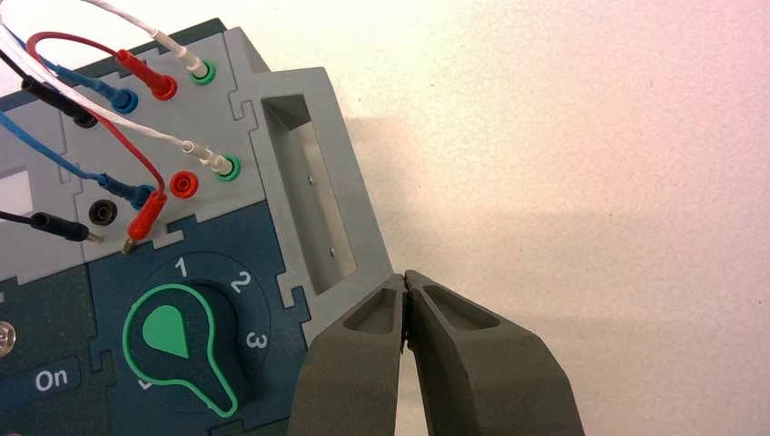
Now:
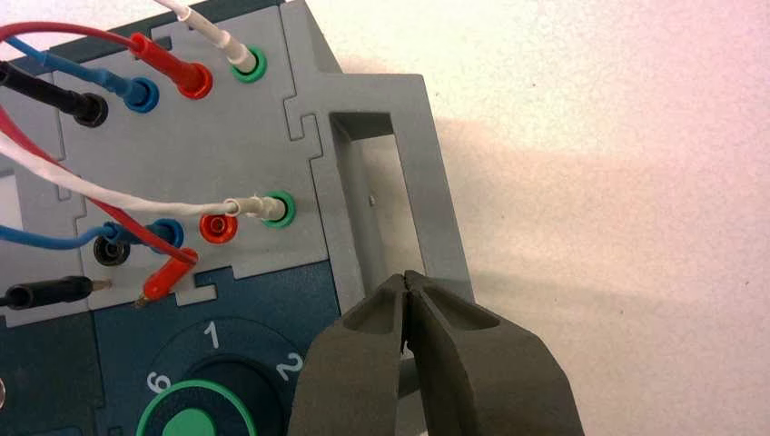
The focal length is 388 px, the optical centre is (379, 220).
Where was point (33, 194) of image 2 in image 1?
[40, 183]
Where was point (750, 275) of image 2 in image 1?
[611, 210]
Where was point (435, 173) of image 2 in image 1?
[337, 131]
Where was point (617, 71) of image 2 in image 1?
[493, 70]
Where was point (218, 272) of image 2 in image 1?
[185, 220]
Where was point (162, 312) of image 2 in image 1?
[142, 256]
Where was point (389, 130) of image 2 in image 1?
[307, 111]
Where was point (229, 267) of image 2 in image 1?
[193, 215]
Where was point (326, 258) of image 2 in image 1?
[264, 198]
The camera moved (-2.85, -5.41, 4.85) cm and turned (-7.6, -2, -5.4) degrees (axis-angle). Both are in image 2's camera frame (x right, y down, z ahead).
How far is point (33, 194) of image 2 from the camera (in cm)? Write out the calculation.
Match in image 1: (40, 183)
Lens distortion: small
Without the rotation = (40, 183) rotated by (7.6, 2, 5.4) degrees = (62, 101)
Disparity in y = 101 - 194 = -93 px
Pixels from centre = 101 - 220 = -119 px
Depth = (focal length * move down - pixels from centre * move ahead) / disparity = (388 * (-5.41) - (-119) * 4.85) / (-93) = (-2099.08 - (-577.15)) / (-93) = -1521.93 / (-93) = 16.4 cm
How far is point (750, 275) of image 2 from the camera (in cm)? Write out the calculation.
Match in image 1: (611, 210)
Lens distortion: small
Without the rotation = (611, 210) rotated by (7.6, 2, 5.4) degrees = (634, 181)
Disparity in x = 634 - 750 = -116 px
Pixels from centre = 634 - 379 = 255 px
Depth = (focal length * move right - pixels from centre * move ahead) / disparity = (388 * (-2.85) - 255 * 4.85) / (-116) = (-1105.8 - 1236.75) / (-116) = -2342.55 / (-116) = 20.2 cm
